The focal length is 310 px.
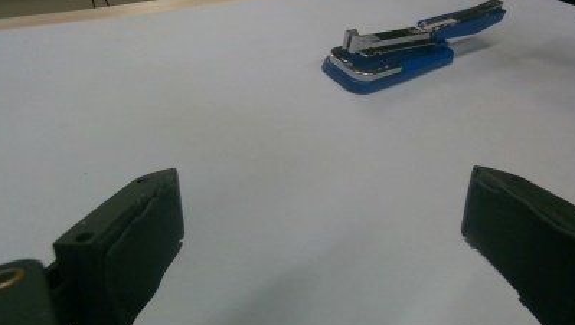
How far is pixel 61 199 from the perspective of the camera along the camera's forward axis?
0.171 m

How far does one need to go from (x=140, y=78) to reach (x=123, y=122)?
5.8cm

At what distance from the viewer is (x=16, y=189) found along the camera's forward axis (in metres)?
0.174

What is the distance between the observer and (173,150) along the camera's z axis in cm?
20.2

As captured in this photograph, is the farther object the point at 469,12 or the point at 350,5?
the point at 350,5

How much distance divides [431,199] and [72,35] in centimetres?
34.6

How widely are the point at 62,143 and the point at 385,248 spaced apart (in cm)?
20.7

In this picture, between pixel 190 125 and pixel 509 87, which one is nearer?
pixel 190 125

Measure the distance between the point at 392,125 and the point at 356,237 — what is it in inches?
4.14

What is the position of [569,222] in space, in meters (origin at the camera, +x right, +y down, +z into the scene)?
(0.059, 0.012, 0.064)

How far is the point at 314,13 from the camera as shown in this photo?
0.377 metres

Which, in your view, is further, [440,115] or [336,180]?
[440,115]

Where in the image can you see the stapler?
[411,49]

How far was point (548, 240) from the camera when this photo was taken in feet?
0.215

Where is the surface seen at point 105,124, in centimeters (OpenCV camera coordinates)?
(-12.5, -2.6, 21.6)

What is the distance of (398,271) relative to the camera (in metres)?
0.153

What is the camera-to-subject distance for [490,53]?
0.332 metres

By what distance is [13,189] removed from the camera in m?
0.174
